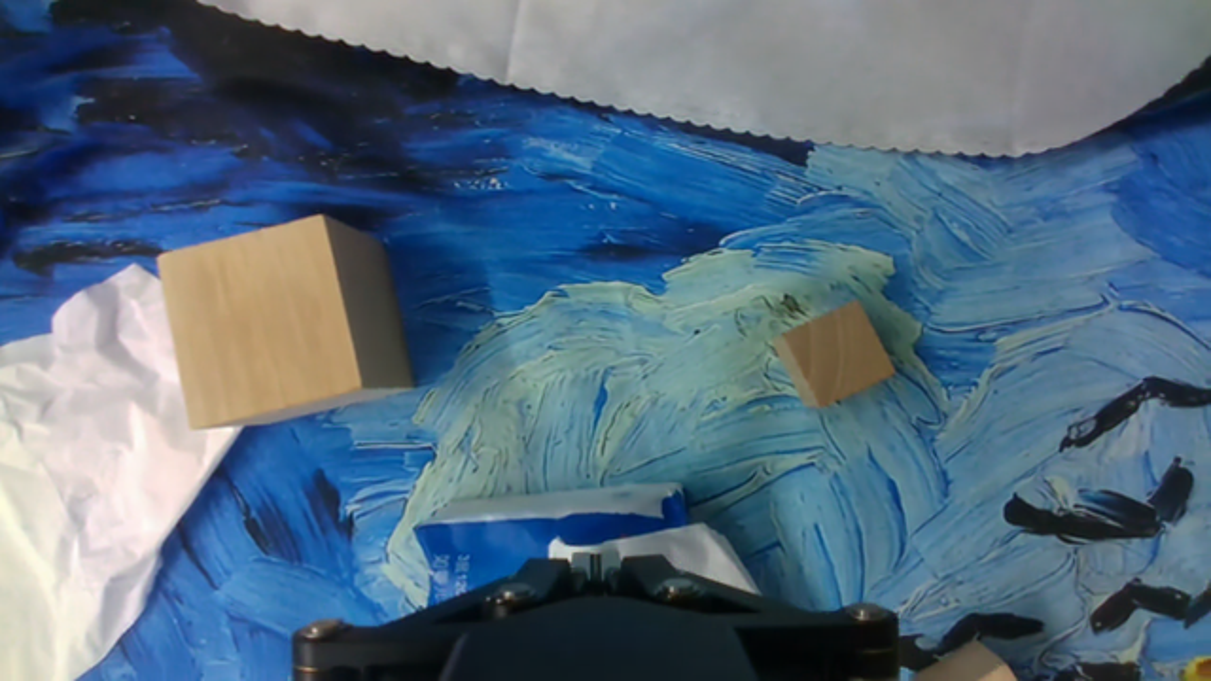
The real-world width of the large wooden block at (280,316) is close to 8 cm.
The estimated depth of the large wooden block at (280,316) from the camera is 28 cm.
